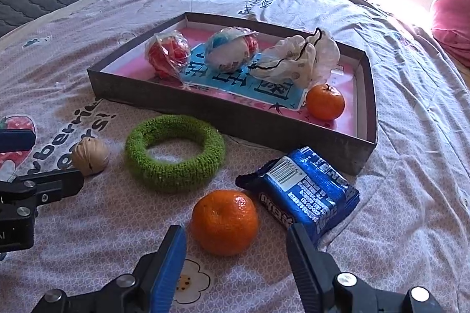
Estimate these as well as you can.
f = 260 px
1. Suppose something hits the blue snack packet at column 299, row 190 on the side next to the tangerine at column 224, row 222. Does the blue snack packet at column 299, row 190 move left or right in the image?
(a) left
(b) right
(b)
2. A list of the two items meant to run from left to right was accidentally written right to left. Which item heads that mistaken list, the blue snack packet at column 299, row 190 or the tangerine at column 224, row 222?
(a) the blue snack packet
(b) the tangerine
(a)
